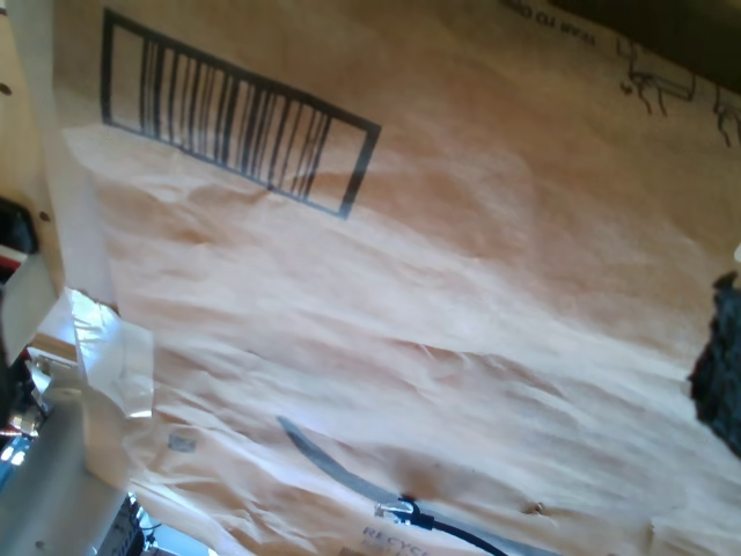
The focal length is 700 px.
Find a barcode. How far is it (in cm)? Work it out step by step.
Location: (236, 115)
Endpoints: (101, 64), (364, 175)
Apparent size = √((364 - 101)² + (175 - 64)²) = 285 px
Physical size ≈ 7.1 cm
Depth = focal length · physical size / apparent size = 700 · 7.1 / 285 = 17.4 cm
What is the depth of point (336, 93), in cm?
16.8
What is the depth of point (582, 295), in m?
0.210
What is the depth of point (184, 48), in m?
0.168
